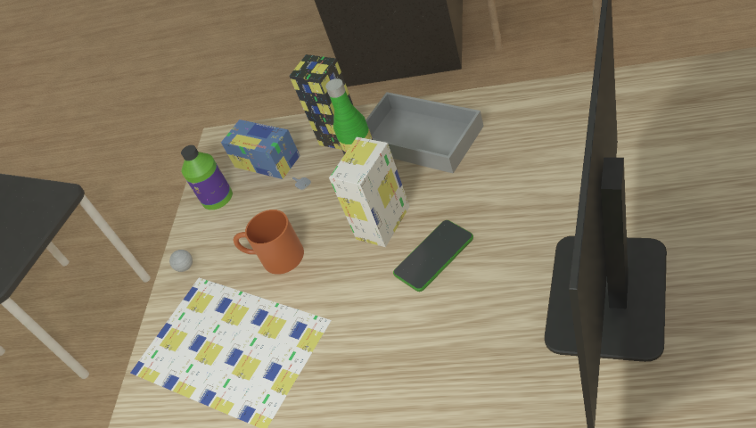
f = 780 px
Depth difference? the spot at (283, 40) vs. the ball @ (181, 260). [m] Return JSON. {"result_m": 1.99}
Depth difference? the spot at (445, 154) vs. the box @ (370, 191). [m] Return JSON. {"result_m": 0.20}
Depth difference? the spot at (408, 82) vs. the spot at (176, 377). [m] Return JSON. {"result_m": 1.70}
At what distance from the camera does the spot at (357, 169) appear in m? Return JSON. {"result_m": 1.28}
